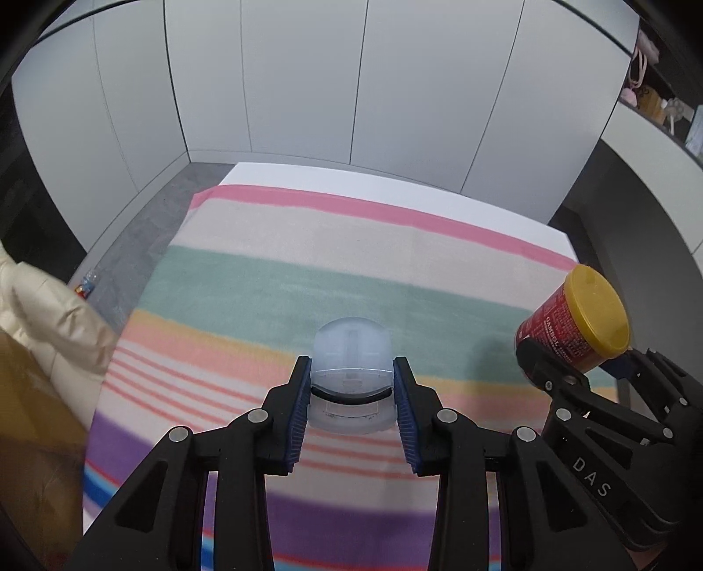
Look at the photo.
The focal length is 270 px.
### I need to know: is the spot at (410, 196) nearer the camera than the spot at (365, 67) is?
yes

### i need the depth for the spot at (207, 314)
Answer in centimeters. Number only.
21.2

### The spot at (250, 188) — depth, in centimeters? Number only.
31.0

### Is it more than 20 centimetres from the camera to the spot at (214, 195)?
yes

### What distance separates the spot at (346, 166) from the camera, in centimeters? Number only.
103.4

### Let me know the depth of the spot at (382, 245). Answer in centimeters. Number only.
27.2

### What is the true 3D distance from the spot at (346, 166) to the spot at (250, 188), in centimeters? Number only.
83.8

